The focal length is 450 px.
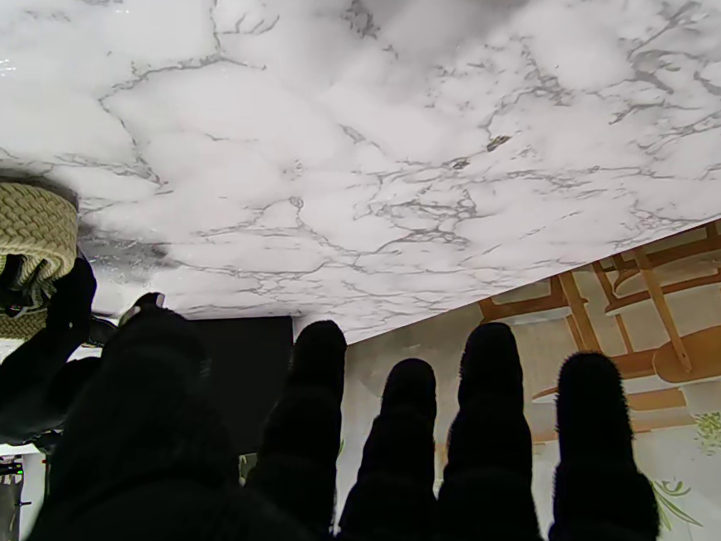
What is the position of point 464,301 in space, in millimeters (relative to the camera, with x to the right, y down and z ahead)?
(130, 40, 559)

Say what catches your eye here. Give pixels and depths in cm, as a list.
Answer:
- belt roll [11,229]: 22.0 cm

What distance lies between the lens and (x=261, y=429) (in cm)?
47.2

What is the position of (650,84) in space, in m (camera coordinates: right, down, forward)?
(0.139, -0.089, 0.214)

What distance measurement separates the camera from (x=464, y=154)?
0.253 metres

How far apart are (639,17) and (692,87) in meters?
0.069

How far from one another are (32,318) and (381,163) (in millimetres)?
237

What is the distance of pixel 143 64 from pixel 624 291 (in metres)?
0.612

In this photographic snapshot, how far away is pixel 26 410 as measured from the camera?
262 millimetres

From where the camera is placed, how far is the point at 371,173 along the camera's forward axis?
26.1 cm

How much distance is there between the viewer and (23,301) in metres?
0.273

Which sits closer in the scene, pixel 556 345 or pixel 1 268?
pixel 1 268

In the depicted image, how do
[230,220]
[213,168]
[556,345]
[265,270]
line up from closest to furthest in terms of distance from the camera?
1. [213,168]
2. [230,220]
3. [265,270]
4. [556,345]

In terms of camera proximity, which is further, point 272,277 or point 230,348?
point 230,348

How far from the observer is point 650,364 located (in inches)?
21.62

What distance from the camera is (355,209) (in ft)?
0.984

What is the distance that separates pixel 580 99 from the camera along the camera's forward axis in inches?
8.62

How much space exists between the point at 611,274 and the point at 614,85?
46.1cm
